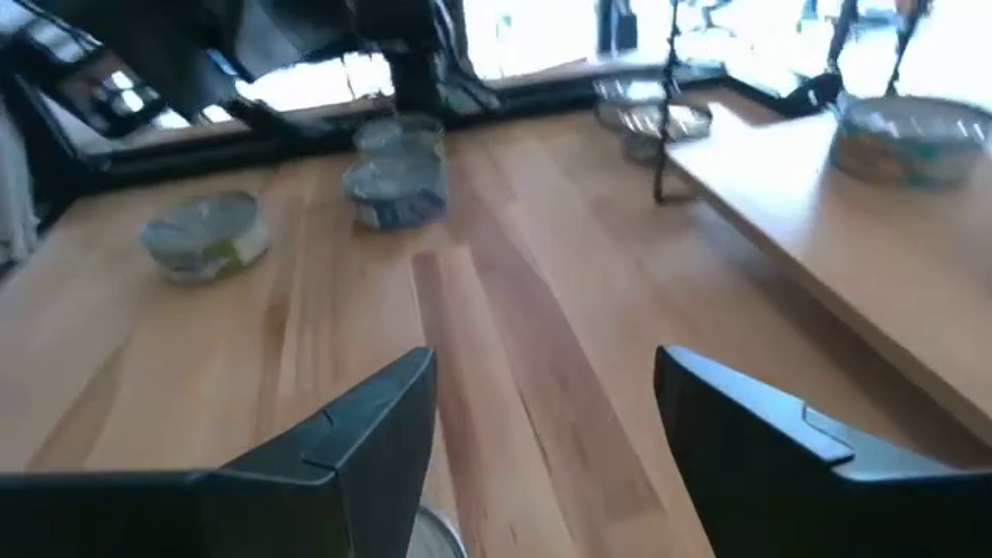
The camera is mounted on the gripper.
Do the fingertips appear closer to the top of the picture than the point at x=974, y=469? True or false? true
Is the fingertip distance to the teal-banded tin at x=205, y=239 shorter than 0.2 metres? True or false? false
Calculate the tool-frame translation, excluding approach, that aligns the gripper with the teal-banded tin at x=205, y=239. 0.228 metres to the left, 0.044 metres down
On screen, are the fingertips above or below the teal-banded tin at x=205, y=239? below
